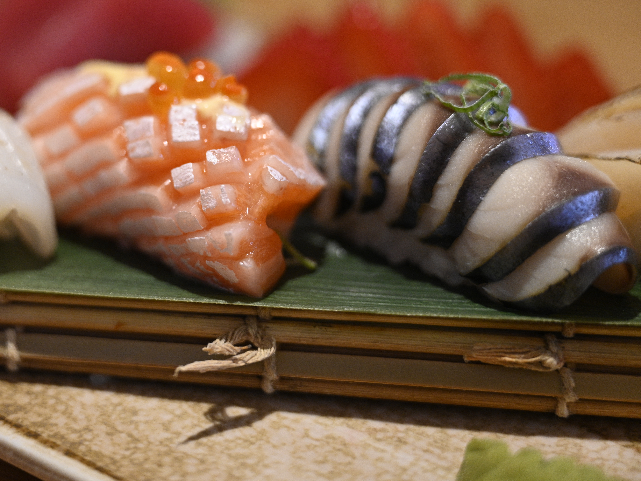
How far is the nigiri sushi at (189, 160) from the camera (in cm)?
35.6
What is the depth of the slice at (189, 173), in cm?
35.6
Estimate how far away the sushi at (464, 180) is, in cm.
34.6
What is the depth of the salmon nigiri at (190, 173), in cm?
35.6
